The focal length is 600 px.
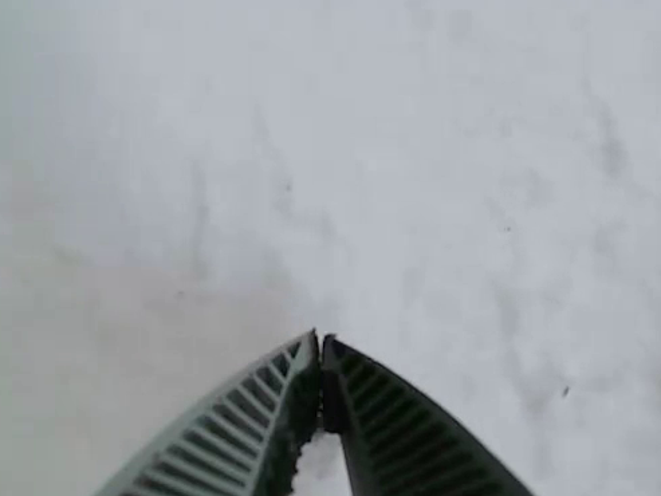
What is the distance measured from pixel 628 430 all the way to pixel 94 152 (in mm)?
143

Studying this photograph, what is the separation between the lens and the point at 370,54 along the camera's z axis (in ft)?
0.46

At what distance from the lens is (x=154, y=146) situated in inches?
5.90

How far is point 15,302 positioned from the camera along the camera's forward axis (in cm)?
15.8

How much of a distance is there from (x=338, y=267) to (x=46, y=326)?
0.08 m

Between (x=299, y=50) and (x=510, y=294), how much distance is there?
75 mm

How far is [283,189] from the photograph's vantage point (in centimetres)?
14.5

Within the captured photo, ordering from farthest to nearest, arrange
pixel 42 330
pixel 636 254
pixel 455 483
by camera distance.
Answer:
pixel 42 330
pixel 636 254
pixel 455 483

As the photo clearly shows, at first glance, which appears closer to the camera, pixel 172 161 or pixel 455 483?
pixel 455 483

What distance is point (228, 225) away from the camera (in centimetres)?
14.8

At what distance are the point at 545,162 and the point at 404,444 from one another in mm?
74

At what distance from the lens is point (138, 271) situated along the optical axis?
15.2 centimetres

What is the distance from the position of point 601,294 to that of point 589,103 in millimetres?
43

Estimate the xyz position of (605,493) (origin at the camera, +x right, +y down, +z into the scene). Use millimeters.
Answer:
(63, 57, 137)

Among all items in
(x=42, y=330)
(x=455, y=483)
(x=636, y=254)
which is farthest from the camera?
(x=42, y=330)

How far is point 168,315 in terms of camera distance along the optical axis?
152mm

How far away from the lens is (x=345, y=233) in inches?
5.65

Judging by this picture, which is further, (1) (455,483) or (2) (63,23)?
(2) (63,23)

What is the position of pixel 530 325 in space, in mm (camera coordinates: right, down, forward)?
(46, 18, 138)

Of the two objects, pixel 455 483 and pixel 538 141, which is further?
pixel 538 141

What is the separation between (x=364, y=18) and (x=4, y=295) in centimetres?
11.3

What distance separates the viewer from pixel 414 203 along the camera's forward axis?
0.460 feet

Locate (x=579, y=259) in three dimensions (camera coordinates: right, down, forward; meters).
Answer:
(0.056, 0.003, 0.135)
